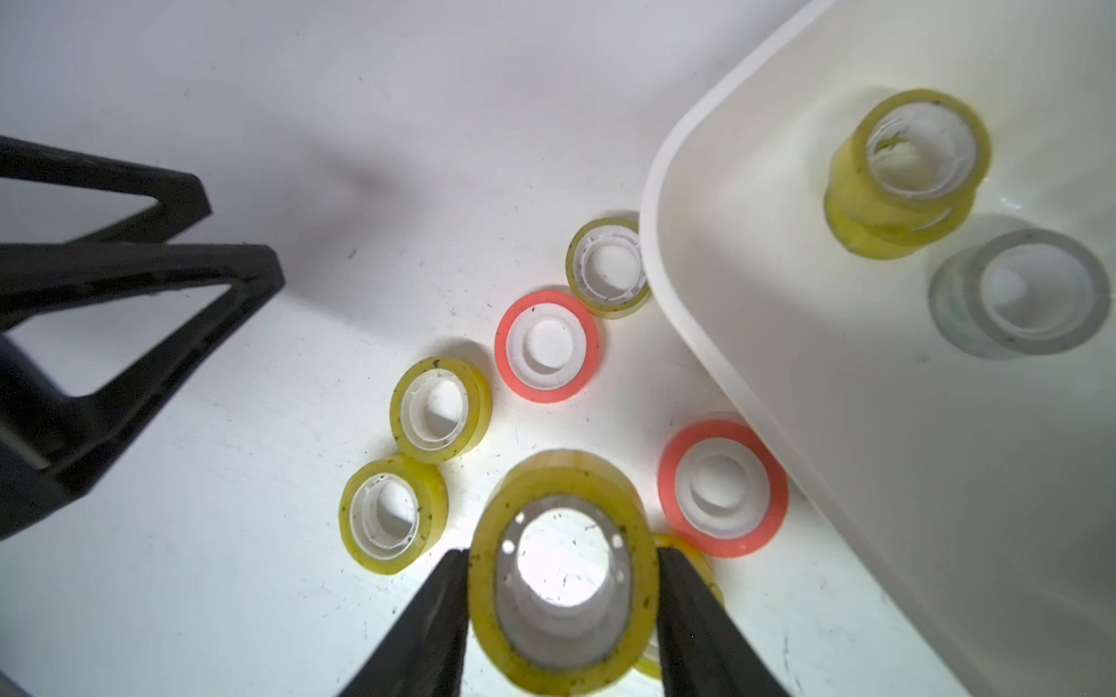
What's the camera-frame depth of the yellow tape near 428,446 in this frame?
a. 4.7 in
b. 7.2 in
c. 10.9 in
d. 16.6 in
b
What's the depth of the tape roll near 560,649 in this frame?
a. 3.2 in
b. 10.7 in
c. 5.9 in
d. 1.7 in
a
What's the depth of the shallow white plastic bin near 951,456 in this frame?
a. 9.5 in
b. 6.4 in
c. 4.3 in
b
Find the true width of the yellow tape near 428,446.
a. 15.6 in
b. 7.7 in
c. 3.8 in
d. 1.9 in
d
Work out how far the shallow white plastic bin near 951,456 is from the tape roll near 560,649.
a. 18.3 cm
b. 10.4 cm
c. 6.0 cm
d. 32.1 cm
a
